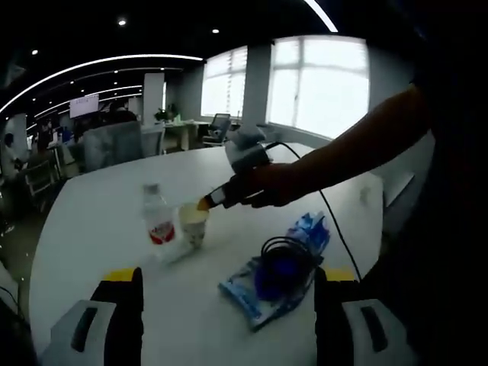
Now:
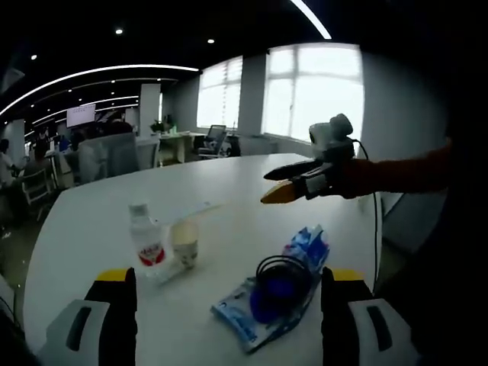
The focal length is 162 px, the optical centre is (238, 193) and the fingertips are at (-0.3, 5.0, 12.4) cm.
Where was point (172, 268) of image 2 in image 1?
[181, 247]
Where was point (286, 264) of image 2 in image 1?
[289, 246]
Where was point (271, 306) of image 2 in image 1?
[274, 284]
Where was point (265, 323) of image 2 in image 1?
[269, 301]
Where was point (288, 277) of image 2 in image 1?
[291, 257]
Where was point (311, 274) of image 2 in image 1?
[313, 256]
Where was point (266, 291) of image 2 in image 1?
[270, 270]
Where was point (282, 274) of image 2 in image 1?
[285, 254]
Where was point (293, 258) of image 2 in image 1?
[296, 240]
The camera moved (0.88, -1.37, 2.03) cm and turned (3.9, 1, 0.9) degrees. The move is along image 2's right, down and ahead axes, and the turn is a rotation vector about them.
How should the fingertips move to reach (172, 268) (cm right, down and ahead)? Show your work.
In image 1: (181, 247)
Lens distortion: too large to triangulate
Estimated depth ≈ 31.0 cm
Right of the camera ≈ -14.6 cm
Down from the camera ≈ 16.6 cm
Offset = (right, down, depth) − fingertips = (-14.6, 16.6, 31.0) − (-0.3, 5.0, 12.4) = (-14.3, 11.6, 18.6) cm
Between the fingers? no
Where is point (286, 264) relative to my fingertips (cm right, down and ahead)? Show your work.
In image 1: (289, 246)
Lens distortion: small
Corrected for the turn = (289, 246) rotated by (-3.9, -1, -0.9) degrees = (288, 257)
Shift in y = 257 − 264 = -7 px, too small to triangulate
Estimated depth ≈ 32.0 cm
Right of the camera ≈ 10.5 cm
Down from the camera ≈ 15.8 cm
Offset = (right, down, depth) − fingertips = (10.5, 15.8, 32.0) − (-0.3, 5.0, 12.4) = (10.8, 10.8, 19.6) cm
Between the fingers? no
